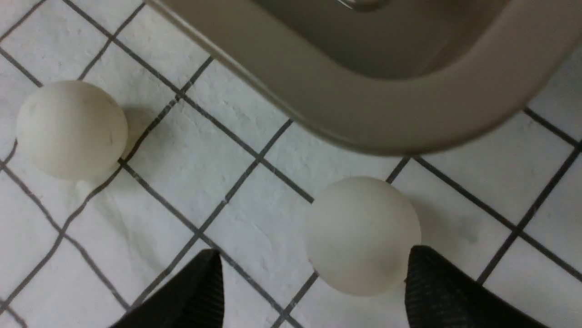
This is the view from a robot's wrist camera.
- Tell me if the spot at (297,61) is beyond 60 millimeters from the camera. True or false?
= true
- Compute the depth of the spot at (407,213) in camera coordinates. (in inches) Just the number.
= 6.3
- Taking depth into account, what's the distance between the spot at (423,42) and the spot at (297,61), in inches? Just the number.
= 4.2
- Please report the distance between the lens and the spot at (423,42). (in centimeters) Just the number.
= 17.3
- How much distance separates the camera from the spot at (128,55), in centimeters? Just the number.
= 19.4
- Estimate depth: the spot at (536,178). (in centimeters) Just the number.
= 15.8
